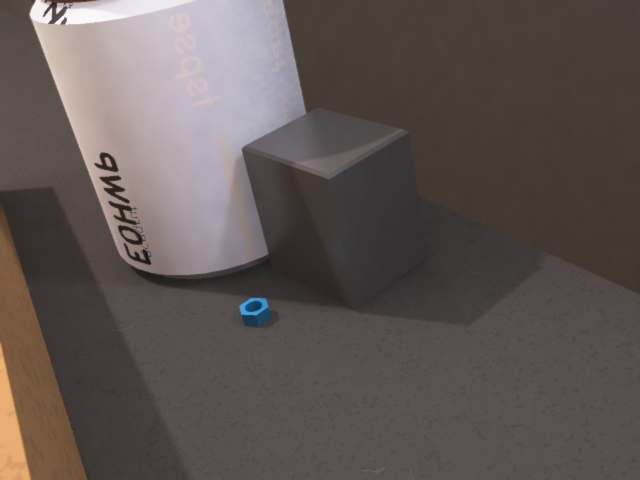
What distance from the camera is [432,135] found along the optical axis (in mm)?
597

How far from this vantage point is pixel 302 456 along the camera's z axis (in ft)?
0.72

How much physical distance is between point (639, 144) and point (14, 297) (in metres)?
0.34

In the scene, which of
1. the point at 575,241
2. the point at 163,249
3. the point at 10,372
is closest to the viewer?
the point at 10,372

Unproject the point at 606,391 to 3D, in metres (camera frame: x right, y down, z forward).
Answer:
(0.079, 0.042, 0.221)

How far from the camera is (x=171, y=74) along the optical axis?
26.0 centimetres

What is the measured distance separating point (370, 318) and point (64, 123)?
0.30 metres

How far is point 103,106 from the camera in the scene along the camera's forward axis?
270 mm

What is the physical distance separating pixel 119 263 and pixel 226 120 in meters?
0.09

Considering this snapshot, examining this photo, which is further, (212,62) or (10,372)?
(212,62)

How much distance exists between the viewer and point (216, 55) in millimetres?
263

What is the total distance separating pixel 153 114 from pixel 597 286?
0.515 feet

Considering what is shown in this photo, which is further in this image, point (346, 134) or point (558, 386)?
point (346, 134)

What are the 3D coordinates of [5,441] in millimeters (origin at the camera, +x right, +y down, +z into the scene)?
(-53, 34, 134)

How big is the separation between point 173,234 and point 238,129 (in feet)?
0.15

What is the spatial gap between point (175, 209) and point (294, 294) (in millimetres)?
53

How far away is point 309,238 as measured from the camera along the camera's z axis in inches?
10.71

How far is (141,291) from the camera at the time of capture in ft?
1.01

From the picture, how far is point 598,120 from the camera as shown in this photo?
1.507 feet

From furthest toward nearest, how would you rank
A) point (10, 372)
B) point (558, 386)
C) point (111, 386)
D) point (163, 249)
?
point (163, 249)
point (111, 386)
point (558, 386)
point (10, 372)

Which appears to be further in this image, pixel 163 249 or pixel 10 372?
pixel 163 249

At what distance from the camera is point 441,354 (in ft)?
0.81

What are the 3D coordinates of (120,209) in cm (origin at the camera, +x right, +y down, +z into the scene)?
(-7.4, -1.1, 29.7)
